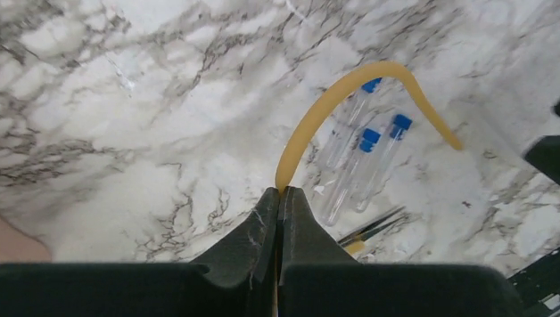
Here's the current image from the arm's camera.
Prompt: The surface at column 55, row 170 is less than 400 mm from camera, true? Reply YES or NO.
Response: YES.

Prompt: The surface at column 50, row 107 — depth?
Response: 273 mm or so.

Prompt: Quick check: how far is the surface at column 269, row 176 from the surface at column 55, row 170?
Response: Best guess: 153 mm.

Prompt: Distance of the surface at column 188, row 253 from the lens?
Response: It's roughly 312 mm from the lens.

